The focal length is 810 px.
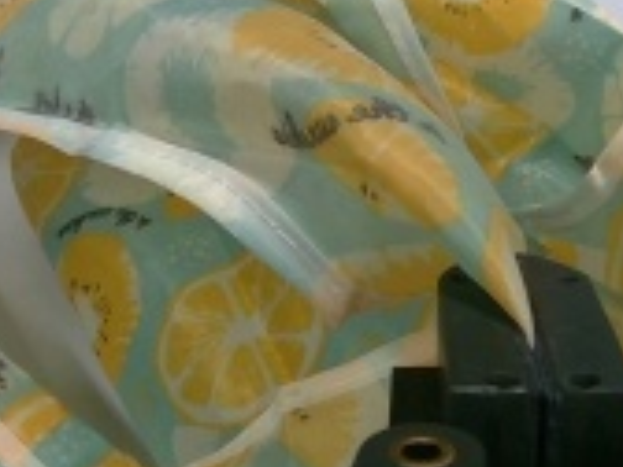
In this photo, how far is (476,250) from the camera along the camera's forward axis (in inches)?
4.00

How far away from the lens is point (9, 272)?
11.44 inches

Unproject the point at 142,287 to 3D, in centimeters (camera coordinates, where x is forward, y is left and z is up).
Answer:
(21.4, 4.2, -1.4)

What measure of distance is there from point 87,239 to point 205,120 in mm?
94

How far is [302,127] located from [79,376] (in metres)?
0.163

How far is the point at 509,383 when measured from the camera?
3.18 inches

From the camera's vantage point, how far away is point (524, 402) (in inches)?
3.10

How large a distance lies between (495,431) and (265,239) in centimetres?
7.0

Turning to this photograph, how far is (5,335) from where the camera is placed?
0.275m

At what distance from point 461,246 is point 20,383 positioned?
0.593ft

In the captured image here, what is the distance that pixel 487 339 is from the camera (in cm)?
8.9

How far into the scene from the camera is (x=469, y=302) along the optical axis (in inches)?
3.98

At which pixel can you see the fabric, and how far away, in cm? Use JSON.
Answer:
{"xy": [265, 198], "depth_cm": 14.4}

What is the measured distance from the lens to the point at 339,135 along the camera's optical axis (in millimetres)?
125

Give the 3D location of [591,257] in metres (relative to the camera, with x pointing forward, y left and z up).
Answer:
(0.172, -0.062, -0.005)

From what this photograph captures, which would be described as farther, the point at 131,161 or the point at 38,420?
the point at 38,420

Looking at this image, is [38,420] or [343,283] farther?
[38,420]
